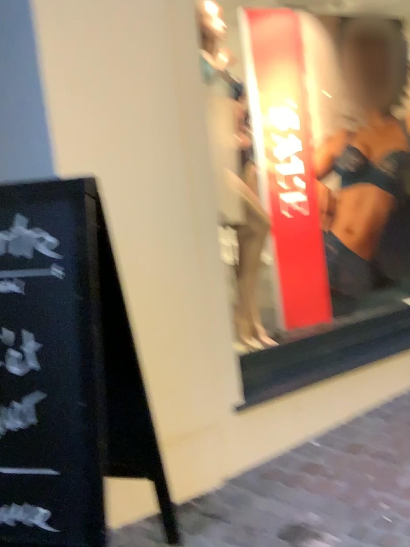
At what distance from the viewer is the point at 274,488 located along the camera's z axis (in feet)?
8.53

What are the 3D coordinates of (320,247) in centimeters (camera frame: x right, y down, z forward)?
(68, -15, 414)

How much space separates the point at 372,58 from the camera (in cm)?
440

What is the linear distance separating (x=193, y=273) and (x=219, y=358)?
1.19 feet

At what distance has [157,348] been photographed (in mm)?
2531

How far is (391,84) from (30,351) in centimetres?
344

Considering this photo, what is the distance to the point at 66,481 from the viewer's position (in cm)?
178

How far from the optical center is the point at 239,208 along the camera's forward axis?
3445 mm

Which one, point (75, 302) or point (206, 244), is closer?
point (75, 302)

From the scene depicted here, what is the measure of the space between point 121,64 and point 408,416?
6.33 feet

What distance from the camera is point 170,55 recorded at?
2.55 meters

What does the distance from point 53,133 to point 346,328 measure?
1800 mm

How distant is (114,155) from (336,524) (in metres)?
1.44

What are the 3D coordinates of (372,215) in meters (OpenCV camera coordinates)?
(1.05, -0.37, 4.38)

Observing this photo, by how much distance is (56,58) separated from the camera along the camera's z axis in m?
2.28

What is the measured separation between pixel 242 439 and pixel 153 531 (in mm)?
581

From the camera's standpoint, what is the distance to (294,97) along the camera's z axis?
13.2 feet

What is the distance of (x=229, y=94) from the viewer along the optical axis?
11.7ft

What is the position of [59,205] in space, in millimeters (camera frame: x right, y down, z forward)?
(-374, -176, 1789)
